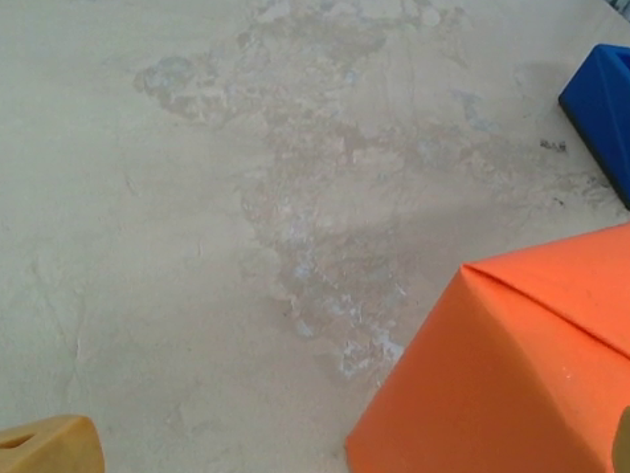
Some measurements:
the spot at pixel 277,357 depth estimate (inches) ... 11.1
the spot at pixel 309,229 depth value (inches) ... 13.4
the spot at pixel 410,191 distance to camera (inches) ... 15.1
